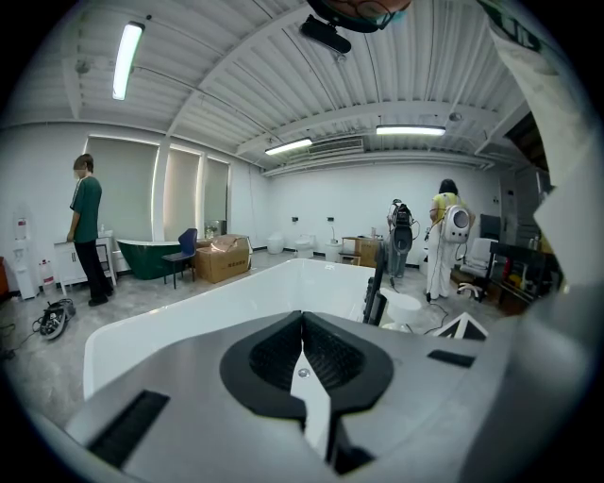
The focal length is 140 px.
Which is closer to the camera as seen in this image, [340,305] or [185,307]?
[185,307]

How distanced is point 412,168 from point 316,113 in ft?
8.533

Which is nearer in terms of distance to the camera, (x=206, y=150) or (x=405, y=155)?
(x=405, y=155)

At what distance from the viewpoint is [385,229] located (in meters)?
3.221

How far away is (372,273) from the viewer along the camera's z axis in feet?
3.410

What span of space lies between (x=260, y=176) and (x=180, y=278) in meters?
3.915

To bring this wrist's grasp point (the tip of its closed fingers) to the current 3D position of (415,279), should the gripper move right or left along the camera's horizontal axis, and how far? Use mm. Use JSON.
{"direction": "right", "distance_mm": 2132}

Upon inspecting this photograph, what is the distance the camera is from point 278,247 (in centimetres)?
432.3

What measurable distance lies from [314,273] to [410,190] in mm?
3341

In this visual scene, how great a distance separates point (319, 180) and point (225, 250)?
3.202 meters

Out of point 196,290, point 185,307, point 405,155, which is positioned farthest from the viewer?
point 405,155

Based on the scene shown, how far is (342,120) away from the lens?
1945 millimetres

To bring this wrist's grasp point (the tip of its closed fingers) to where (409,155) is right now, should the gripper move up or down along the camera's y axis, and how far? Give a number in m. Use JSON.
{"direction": "up", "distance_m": 1.951}

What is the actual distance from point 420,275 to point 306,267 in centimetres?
260.3

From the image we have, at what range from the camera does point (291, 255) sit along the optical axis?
4.205 m

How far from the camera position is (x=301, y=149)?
3427 mm

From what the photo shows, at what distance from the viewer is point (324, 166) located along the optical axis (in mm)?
3791

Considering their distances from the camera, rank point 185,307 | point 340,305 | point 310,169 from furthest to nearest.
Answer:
point 310,169, point 340,305, point 185,307

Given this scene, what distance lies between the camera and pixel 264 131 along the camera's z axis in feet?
8.742

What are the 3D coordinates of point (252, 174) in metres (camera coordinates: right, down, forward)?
(-1.567, -2.205, 4.236)

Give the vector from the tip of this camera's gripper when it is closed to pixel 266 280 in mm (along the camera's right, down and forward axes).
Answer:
(-250, 225, 866)

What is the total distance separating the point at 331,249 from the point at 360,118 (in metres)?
2.802

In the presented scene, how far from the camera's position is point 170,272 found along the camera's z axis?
201.1cm

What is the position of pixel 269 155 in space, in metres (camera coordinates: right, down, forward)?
(-0.921, -2.560, 3.767)

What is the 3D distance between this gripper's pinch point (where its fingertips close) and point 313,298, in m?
1.205

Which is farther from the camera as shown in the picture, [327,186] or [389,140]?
[327,186]

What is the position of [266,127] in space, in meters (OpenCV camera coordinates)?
(-0.726, -2.435, 2.511)
